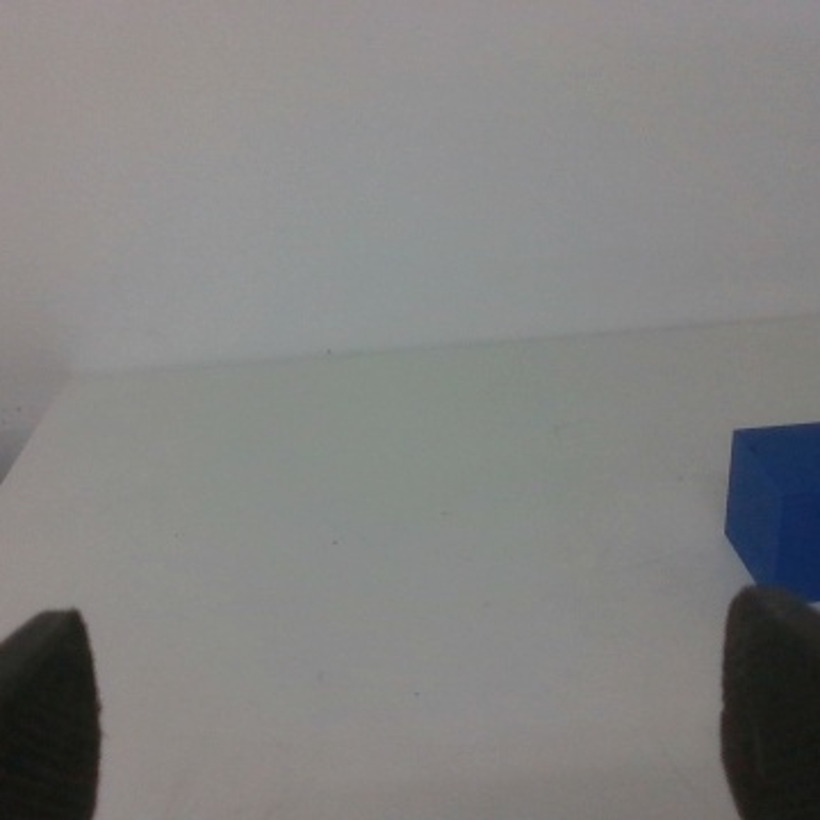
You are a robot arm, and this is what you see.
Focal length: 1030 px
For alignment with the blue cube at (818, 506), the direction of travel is right.
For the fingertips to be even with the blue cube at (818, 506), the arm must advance 23.6 centimetres.
